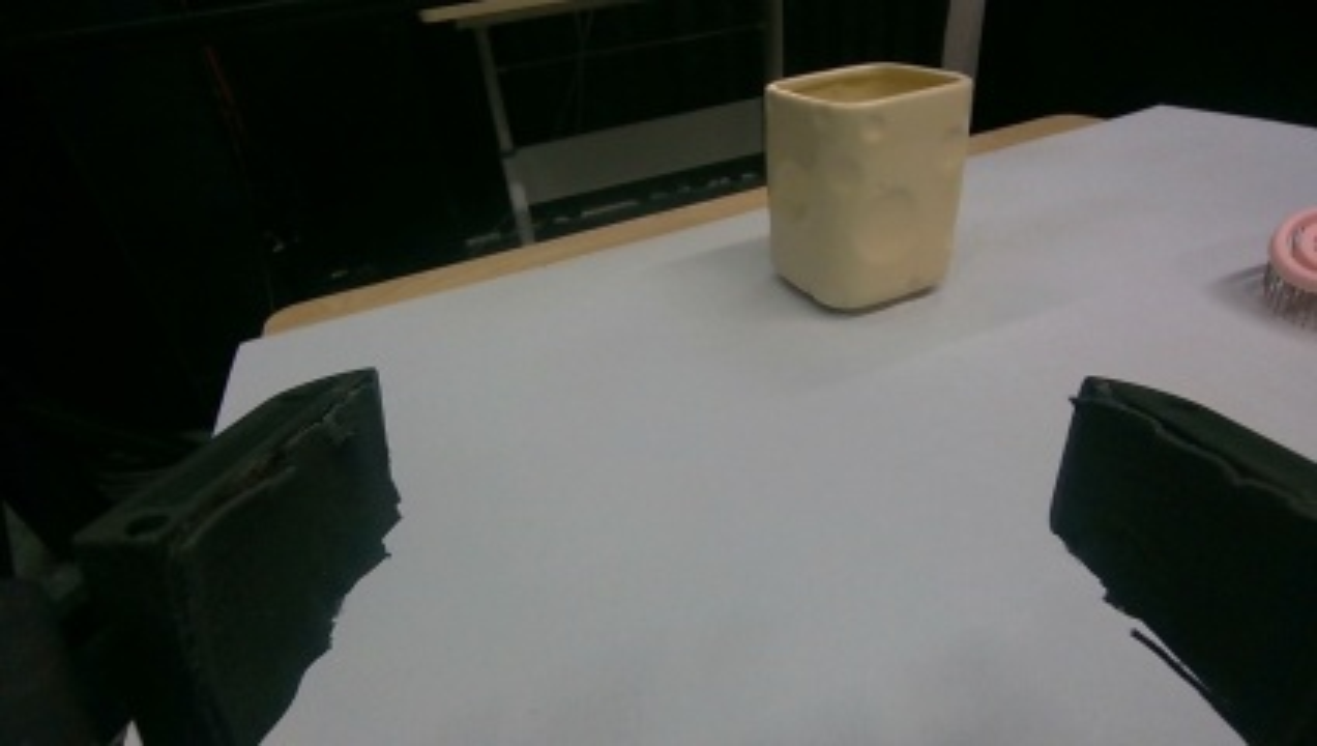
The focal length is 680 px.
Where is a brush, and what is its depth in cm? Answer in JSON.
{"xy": [1296, 262], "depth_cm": 31.3}
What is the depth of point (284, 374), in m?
0.383
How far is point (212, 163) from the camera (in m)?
1.214
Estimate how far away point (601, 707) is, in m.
0.196
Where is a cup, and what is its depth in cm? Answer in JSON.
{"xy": [868, 175], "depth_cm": 32.1}
